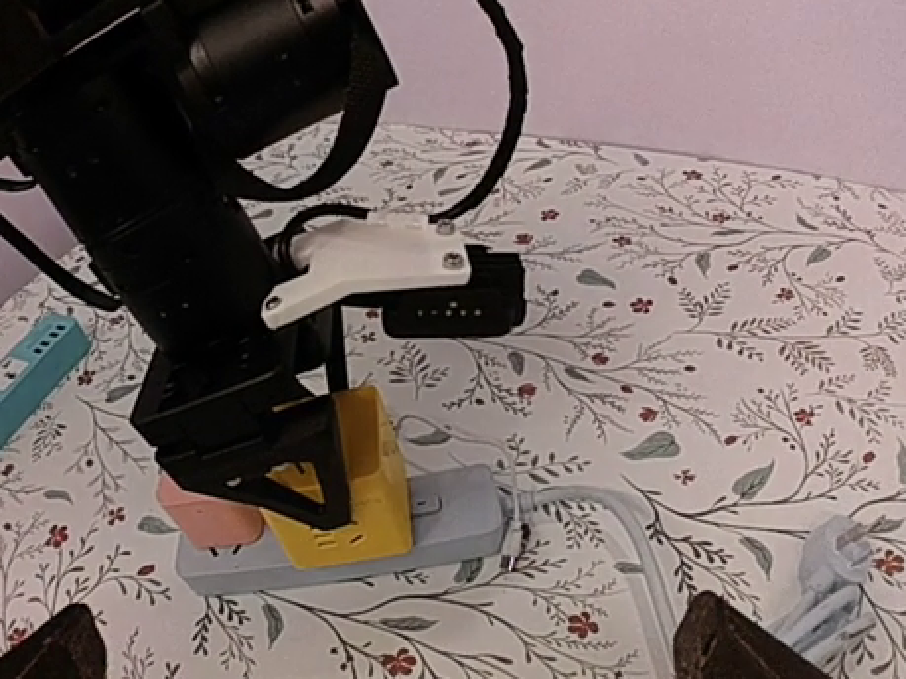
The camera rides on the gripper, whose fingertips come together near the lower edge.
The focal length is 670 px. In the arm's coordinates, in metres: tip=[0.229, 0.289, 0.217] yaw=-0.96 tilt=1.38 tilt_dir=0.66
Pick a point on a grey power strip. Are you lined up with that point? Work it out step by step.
Grey power strip: at (454, 506)
Spot straight below the gripper: below the picture
Error right in the picture ≈ -0.008 m
Error up in the picture ≈ 0.157 m
Picture right, in the arm's axes = (cos(yaw), sin(yaw)) = (cos(-0.96), sin(-0.96)) = (0.574, -0.819)
Picture up, in the arm's axes = (-sin(yaw), cos(yaw)) = (0.819, 0.574)
Move = error right * picture right + error up * picture up = -0.008 * (0.574, -0.819) + 0.157 * (0.819, 0.574) = (0.124, 0.097) m
Target = tip + move = (0.229, 0.289) + (0.124, 0.097) = (0.353, 0.386) m
Length of the move = sqrt(0.124^2 + 0.097^2) = 0.157 m
Lined up (within 0.02 m)? 0.157 >= 0.02, so no
